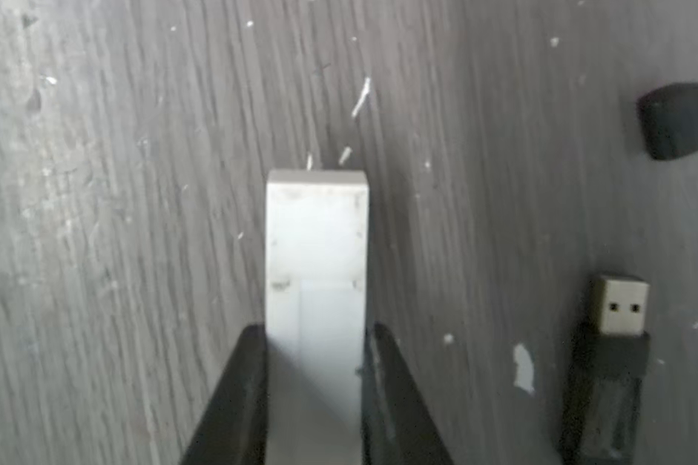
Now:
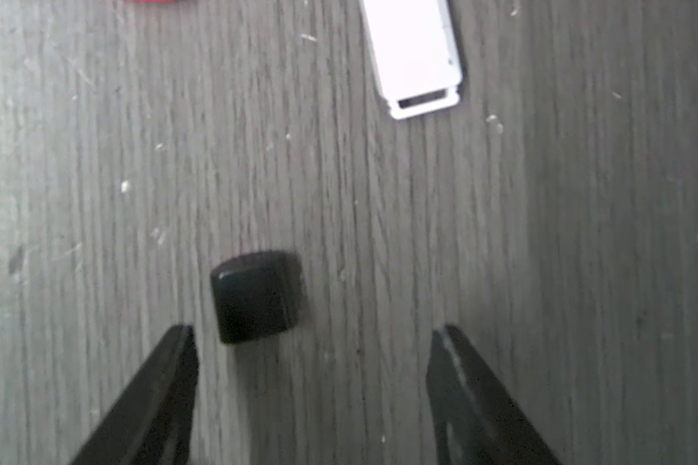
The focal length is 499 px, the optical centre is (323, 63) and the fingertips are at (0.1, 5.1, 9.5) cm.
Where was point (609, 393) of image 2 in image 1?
out of view
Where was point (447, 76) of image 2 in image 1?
out of view
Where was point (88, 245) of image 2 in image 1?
[530, 97]
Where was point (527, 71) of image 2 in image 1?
out of view
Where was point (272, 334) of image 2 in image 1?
[691, 153]
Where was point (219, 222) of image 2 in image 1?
[633, 63]
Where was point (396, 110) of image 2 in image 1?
out of view
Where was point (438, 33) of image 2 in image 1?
out of view
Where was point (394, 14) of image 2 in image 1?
out of view
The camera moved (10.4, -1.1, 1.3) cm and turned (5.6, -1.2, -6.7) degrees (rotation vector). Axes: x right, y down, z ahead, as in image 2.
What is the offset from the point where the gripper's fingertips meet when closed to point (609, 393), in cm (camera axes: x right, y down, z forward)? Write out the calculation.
In image 1: out of view, so can't triangulate
Estimated depth ~ 12.1 cm
Right of the camera ~ 7.0 cm
Down from the camera ~ 7.5 cm
Offset = (right, down, depth) - fingertips = (7.0, 7.5, 12.1) - (0.1, 5.1, 9.5) = (6.9, 2.4, 2.6) cm
Would closing now pinch that exact spot? no
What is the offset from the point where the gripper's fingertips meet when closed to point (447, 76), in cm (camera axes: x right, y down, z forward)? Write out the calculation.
In image 1: out of view, so can't triangulate
Estimated depth ~ 11.0 cm
Right of the camera = (x - centre x) * depth / focal length = (447 - 323) * 11.0 / 499 = 2.7 cm
Down from the camera = (y - centre y) * depth / focal length = (76 - 63) * 11.0 / 499 = 0.3 cm
Offset = (right, down, depth) - fingertips = (2.7, 0.3, 11.0) - (0.1, 5.1, 9.5) = (2.6, -4.8, 1.5) cm
Would closing now pinch that exact spot? no
